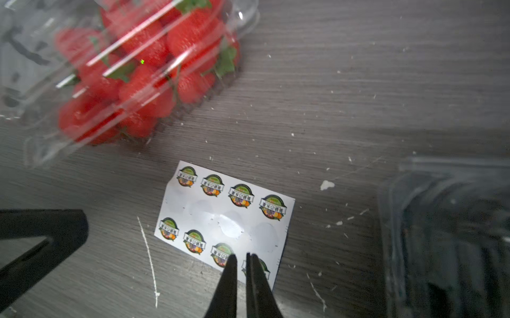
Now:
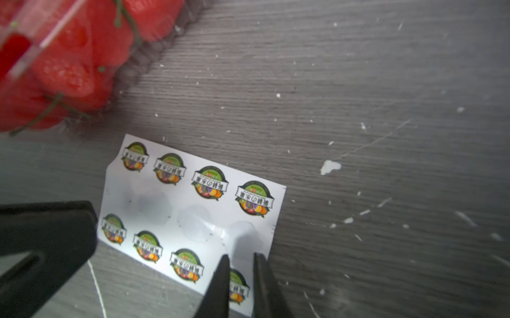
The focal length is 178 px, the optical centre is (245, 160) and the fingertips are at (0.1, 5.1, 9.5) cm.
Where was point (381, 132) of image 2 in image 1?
[361, 164]
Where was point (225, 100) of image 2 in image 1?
[255, 135]
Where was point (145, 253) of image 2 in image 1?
[192, 247]
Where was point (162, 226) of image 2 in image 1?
[206, 226]
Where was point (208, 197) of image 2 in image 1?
[240, 205]
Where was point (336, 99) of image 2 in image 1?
[331, 140]
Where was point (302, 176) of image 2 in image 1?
[307, 190]
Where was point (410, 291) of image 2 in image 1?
[382, 277]
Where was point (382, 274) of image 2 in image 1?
[363, 263]
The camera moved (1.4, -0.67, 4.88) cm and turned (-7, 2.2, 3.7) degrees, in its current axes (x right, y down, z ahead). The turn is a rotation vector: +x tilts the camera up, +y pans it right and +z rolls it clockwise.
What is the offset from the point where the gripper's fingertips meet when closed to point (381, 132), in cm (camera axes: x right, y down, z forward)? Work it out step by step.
Same point in image 1: (361, 164)
Lens distortion: small
Without the rotation = (361, 164) rotated by (7, -2.2, -3.7) degrees = (352, 135)
Parallax in x = 352 - 381 = -29 px
Pixels from centre = 352 - 245 = 107 px
Depth = (focal length · move right - pixels from centre · move ahead) / parallax = (178 · 1.4 - 107 · 4.88) / (-29) = (249.2 - 522.16) / (-29) = -272.96 / (-29) = 9.4 cm
Right of the camera = (x - centre x) · depth / focal length = (381 - 245) · 9.4 / 178 = 7.2 cm
Down from the camera = (y - centre y) · depth / focal length = (132 - 160) · 9.4 / 178 = -1.5 cm
Offset = (right, down, depth) - fingertips = (7.2, -1.5, 9.4) - (0.1, 5.1, 9.5) = (7.1, -6.6, -0.1) cm
Would the fingertips close on that exact spot? no
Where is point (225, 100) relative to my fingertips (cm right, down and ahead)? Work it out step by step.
Same point in image 1: (255, 135)
Lens distortion: small
Without the rotation = (255, 135) rotated by (7, -2.2, -3.7) degrees = (246, 112)
Parallax in x = 246 - 225 = 21 px
Pixels from centre = 246 - 245 = 1 px
Depth = (focal length · move right - pixels from centre · move ahead) / parallax = (178 · 1.4 - 1 · 4.88) / 21 = (249.2 - 4.88) / 21 = 244.32 / 21 = 11.6 cm
Right of the camera ≈ -1.3 cm
Down from the camera ≈ -3.7 cm
Offset = (right, down, depth) - fingertips = (-1.3, -3.7, 11.6) - (0.1, 5.1, 9.5) = (-1.4, -8.8, 2.1) cm
Would the fingertips close on that exact spot? no
